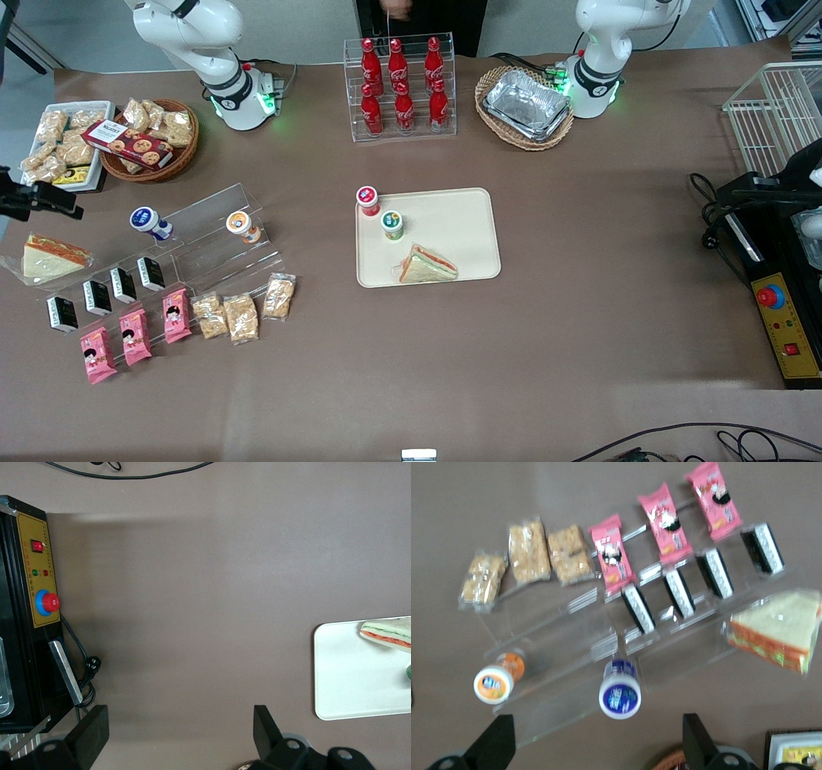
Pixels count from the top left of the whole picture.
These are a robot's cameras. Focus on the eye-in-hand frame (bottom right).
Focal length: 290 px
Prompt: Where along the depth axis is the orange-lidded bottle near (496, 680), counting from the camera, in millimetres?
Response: 431 millimetres

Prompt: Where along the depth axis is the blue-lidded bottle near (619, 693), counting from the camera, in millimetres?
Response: 369 millimetres

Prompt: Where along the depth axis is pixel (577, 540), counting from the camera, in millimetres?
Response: 529 millimetres

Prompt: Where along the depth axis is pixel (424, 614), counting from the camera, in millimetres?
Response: 590 millimetres

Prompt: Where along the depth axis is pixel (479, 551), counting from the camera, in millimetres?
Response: 566 millimetres

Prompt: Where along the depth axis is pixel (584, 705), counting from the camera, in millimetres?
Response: 624 millimetres

